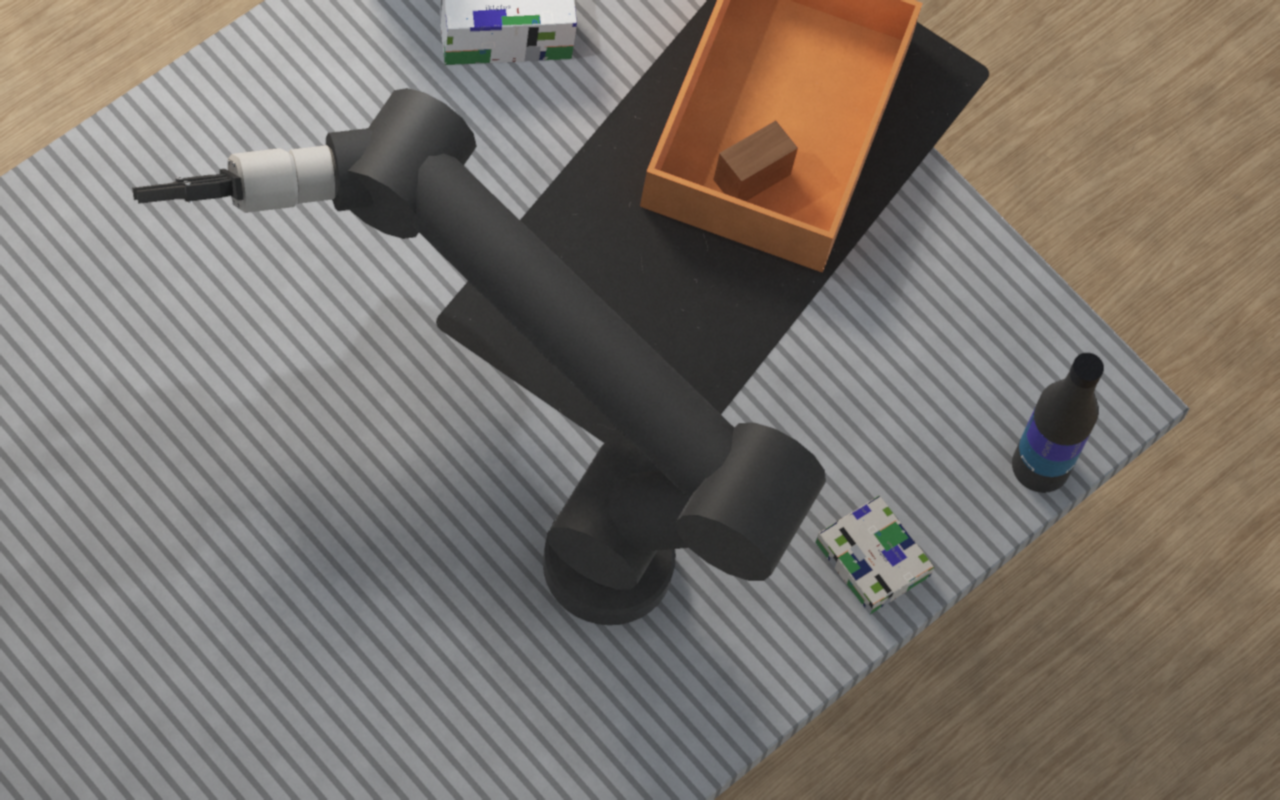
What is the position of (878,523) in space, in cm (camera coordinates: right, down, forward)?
(23.5, 12.2, 349.5)

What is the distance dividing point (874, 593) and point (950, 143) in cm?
117.3

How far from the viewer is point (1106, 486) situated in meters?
4.32

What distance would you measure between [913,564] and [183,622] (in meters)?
0.71

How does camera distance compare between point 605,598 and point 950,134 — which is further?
point 950,134

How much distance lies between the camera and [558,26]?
365.2 centimetres

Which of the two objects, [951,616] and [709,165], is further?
[951,616]

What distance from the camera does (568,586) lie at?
3.42 meters

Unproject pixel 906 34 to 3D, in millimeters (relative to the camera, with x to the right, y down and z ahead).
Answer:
(277, -380, 3680)

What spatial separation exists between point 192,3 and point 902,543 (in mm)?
1447

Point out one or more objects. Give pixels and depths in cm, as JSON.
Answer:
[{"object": "box", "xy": [874, 554], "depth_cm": 348.0}, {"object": "block", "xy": [755, 162], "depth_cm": 361.5}]

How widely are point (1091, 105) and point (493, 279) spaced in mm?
1471

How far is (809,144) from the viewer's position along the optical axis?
3.70m

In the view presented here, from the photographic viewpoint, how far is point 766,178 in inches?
143.42

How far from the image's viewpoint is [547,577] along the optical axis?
344.5cm

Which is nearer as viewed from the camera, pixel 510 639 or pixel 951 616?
pixel 510 639

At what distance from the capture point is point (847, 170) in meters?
3.69

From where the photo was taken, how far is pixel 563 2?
3659 mm
